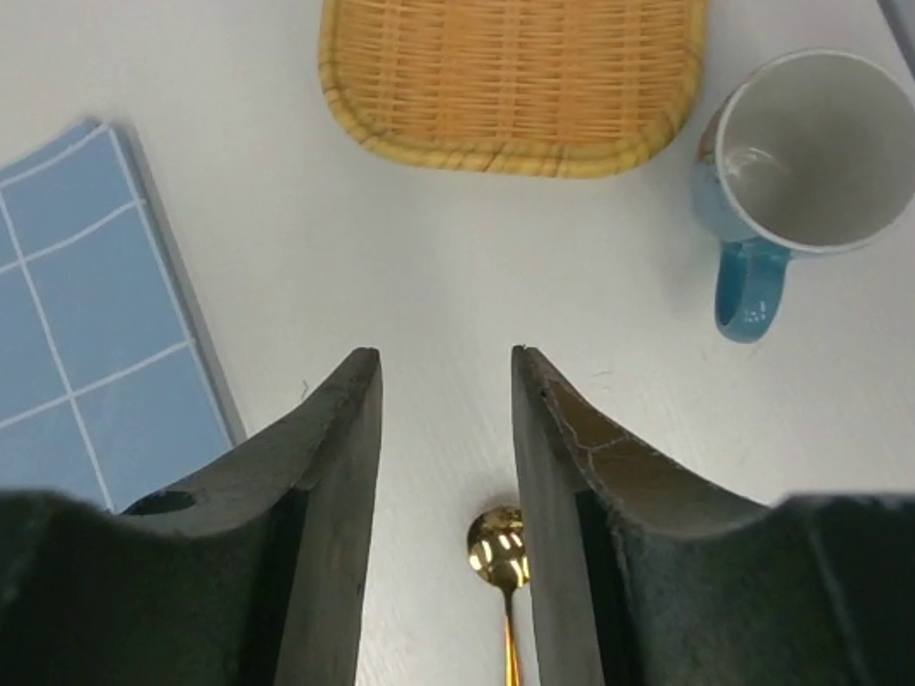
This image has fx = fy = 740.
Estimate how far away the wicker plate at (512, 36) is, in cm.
38.3
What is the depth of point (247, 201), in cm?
41.2
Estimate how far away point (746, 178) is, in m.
0.39
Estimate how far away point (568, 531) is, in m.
0.08
